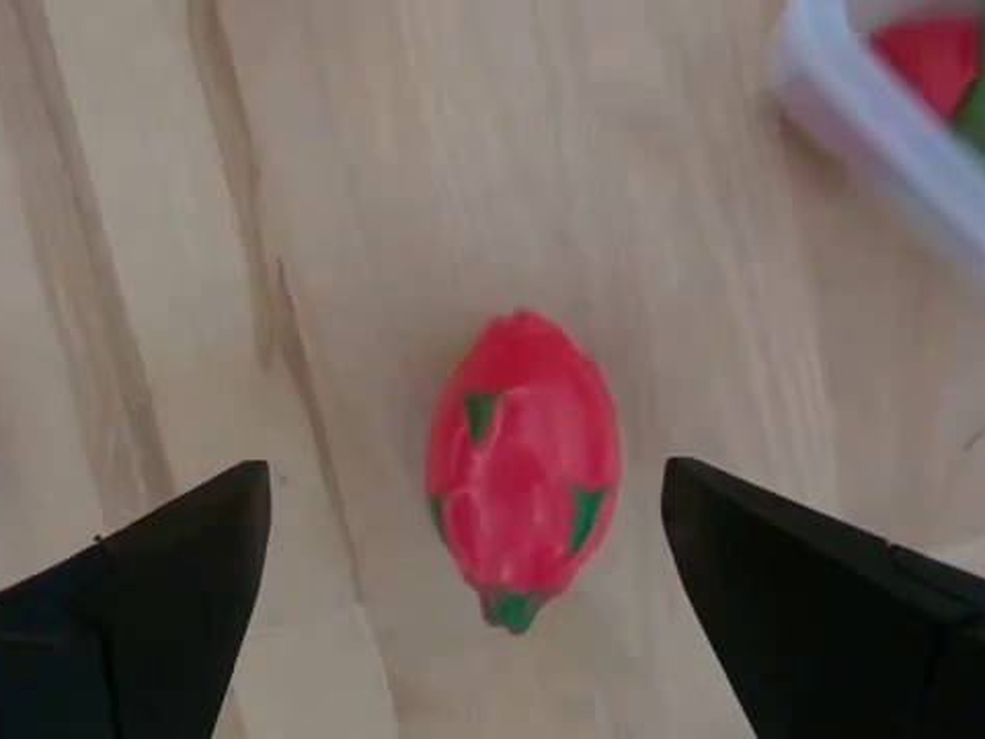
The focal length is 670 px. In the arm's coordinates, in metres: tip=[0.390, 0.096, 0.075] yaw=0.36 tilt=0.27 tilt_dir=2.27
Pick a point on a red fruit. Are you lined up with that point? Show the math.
Red fruit: pixel (524, 467)
Spot straight below the gripper: (464, 437)
Offset right in the image ≈ 0.013 m
Offset up in the image ≈ -0.006 m
Image right, in the arm's axes = (cos(yaw), sin(yaw)) = (cos(0.36), sin(0.36)) = (0.936, 0.352)
Image up, in the arm's axes = (-sin(yaw), cos(yaw)) = (-0.352, 0.936)
Move = offset right · image right + offset up · image up = 0.013 · (0.936, 0.352) + (-0.006) · (-0.352, 0.936) = (0.014, -0.001) m
Target = tip + move = (0.390, 0.096) + (0.014, -0.001) = (0.404, 0.095) m
Distance to move = √(0.014² + (-0.001)²) = 0.014 m
Lined up (within 0.02 m)? 0.014 < 0.02, so yes
